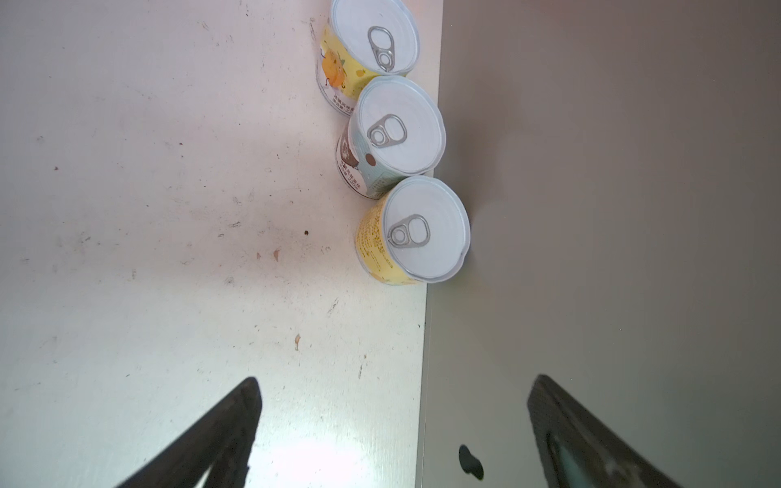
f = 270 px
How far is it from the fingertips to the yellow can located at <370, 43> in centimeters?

Roughly 22.2 cm.

